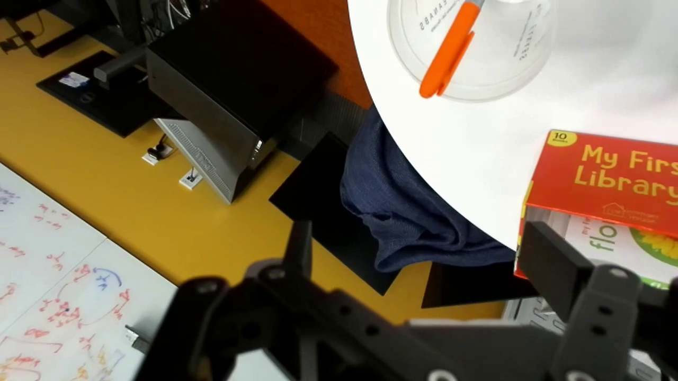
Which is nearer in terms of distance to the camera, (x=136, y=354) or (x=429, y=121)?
(x=429, y=121)

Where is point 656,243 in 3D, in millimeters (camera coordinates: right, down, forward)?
(220, 36, 273)

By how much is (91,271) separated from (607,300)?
5.666ft

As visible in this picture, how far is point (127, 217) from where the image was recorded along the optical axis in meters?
1.606

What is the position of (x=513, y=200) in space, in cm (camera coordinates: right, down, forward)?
(19.4, 1.0, 44.0)

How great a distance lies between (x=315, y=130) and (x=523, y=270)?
1685mm

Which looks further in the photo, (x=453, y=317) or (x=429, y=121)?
(x=453, y=317)

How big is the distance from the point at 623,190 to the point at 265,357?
4.494ft

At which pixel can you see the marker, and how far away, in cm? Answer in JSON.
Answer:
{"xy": [450, 50], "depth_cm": 24.1}

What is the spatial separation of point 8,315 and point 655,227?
1785 mm

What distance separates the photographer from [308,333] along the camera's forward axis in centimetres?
9.4

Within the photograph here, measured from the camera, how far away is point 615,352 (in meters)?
0.077

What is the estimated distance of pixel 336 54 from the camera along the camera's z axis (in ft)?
4.702

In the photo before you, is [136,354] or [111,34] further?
[111,34]

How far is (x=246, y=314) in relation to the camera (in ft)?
0.366

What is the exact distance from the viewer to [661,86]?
0.929 feet

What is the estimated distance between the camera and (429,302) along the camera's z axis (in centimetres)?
135.8

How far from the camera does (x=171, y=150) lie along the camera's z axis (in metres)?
1.817

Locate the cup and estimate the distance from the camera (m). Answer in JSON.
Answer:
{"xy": [511, 65], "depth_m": 0.228}
